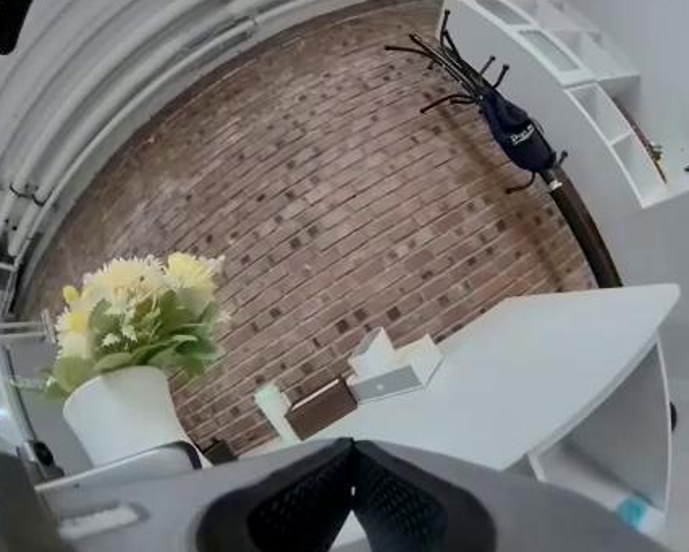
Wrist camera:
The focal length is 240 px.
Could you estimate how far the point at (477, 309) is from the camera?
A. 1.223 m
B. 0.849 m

B

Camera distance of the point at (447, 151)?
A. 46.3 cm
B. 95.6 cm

B

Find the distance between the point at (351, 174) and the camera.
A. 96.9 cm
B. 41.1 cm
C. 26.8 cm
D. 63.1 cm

A

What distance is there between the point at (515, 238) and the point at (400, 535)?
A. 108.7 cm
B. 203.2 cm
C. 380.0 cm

A

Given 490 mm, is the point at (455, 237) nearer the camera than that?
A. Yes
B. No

B

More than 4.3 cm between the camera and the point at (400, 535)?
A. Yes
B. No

A

